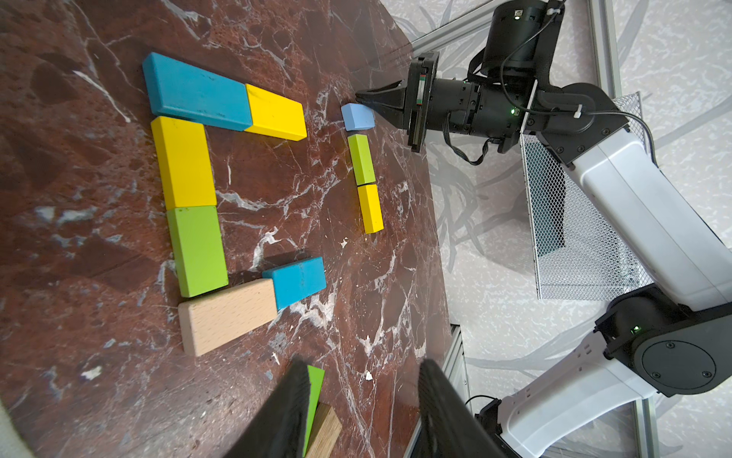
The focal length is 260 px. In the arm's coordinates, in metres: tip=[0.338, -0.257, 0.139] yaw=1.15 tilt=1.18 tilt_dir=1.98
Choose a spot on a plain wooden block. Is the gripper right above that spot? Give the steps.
Plain wooden block: pixel (222, 315)
Going straight down, the gripper lands at: (203, 349)
Error right in the image ≈ 0.008 m
Error up in the image ≈ 0.018 m
Image right, in the arm's axes = (cos(yaw), sin(yaw)) = (cos(1.15), sin(1.15)) = (0.408, 0.913)
Image up, in the arm's axes = (-sin(yaw), cos(yaw)) = (-0.913, 0.408)
Move = error right × image right + error up × image up = 0.008 × (0.408, 0.913) + 0.018 × (-0.913, 0.408) = (-0.013, 0.015) m
Target = tip + move = (0.338, -0.257) + (-0.013, 0.015) = (0.325, -0.242) m
Distance to move = √((-0.013)² + 0.015²) = 0.01985 m
Lined up (within 0.02 m)? 0.01985 < 0.02, so yes
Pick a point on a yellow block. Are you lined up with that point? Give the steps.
Yellow block: pixel (179, 136)
Going straight down, the gripper lands at: (203, 349)
Error right in the image ≈ -0.035 m
Error up in the image ≈ 0.115 m
Image right, in the arm's axes = (cos(yaw), sin(yaw)) = (cos(1.15), sin(1.15)) = (0.408, 0.913)
Image up, in the arm's axes = (-sin(yaw), cos(yaw)) = (-0.913, 0.408)
Move = error right × image right + error up × image up = -0.035 × (0.408, 0.913) + 0.115 × (-0.913, 0.408) = (-0.119, 0.015) m
Target = tip + move = (0.338, -0.257) + (-0.119, 0.015) = (0.219, -0.242) m
Distance to move = √((-0.119)² + 0.015²) = 0.120 m
Lined up (within 0.02 m)? 0.120 ≥ 0.02, so no
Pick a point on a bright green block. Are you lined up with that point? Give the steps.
Bright green block: pixel (316, 373)
Going straight down, the gripper lands at: (203, 349)
Error right in the image ≈ 0.102 m
Error up in the image ≈ -0.029 m
Image right, in the arm's axes = (cos(yaw), sin(yaw)) = (cos(1.15), sin(1.15)) = (0.408, 0.913)
Image up, in the arm's axes = (-sin(yaw), cos(yaw)) = (-0.913, 0.408)
Move = error right × image right + error up × image up = 0.102 × (0.408, 0.913) + (-0.029) × (-0.913, 0.408) = (0.068, 0.081) m
Target = tip + move = (0.338, -0.257) + (0.068, 0.081) = (0.406, -0.176) m
Distance to move = √(0.068² + 0.081²) = 0.106 m
Lined up (within 0.02 m)? 0.106 ≥ 0.02, so no
